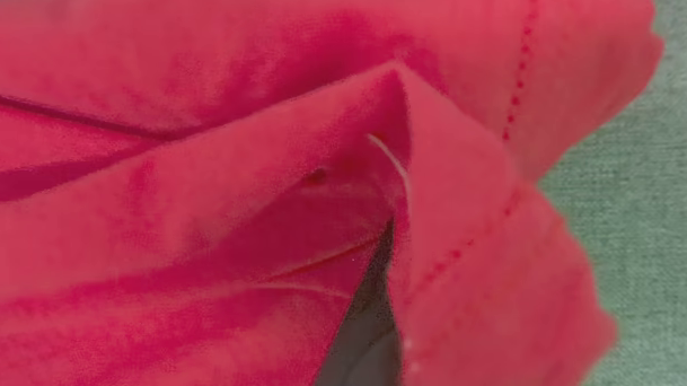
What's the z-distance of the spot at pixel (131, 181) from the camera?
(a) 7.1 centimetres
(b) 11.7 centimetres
(b) 11.7 centimetres
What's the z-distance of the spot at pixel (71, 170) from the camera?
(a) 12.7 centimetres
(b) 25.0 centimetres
(a) 12.7 centimetres
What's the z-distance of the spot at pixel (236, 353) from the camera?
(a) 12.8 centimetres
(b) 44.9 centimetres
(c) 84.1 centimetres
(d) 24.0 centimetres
(a) 12.8 centimetres
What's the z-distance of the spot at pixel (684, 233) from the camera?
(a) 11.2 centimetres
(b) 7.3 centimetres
(a) 11.2 centimetres
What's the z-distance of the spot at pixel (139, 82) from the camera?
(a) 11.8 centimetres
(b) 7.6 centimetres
(a) 11.8 centimetres
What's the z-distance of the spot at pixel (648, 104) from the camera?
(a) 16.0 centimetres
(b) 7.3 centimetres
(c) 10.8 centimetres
(c) 10.8 centimetres
